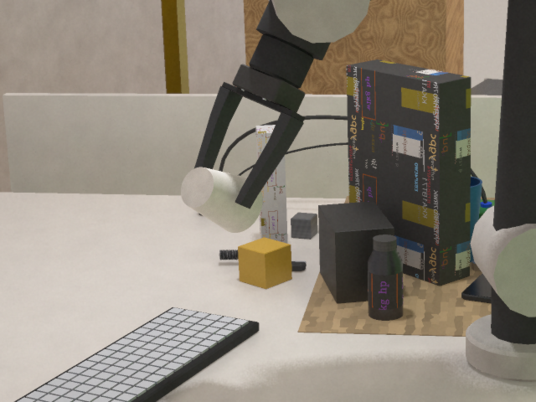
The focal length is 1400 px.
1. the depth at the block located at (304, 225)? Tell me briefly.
Approximately 2.10 metres.
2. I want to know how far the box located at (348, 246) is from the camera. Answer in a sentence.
Its depth is about 1.82 metres.
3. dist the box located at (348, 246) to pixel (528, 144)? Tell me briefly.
About 0.36 metres, straight-line.
